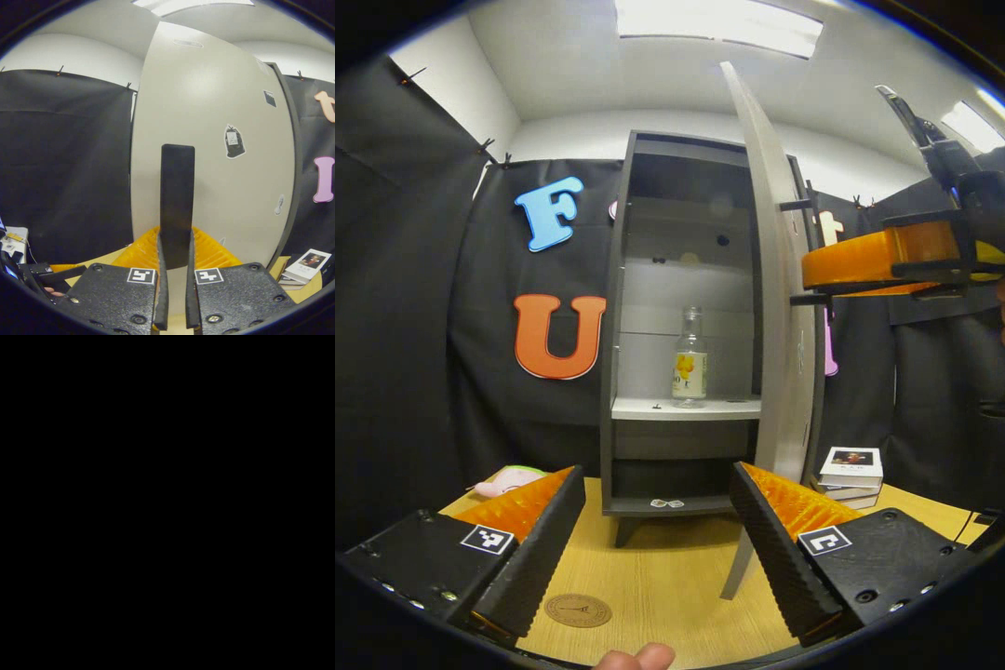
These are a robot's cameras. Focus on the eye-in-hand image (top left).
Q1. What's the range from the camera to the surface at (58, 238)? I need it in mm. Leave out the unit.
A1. 609

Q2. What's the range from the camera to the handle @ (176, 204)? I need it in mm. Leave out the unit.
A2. 116

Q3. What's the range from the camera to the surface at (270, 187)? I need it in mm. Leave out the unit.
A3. 217

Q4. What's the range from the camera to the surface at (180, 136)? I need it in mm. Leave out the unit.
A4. 158

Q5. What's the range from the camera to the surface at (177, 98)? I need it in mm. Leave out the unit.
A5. 156

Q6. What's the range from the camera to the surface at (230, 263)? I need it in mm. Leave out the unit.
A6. 66

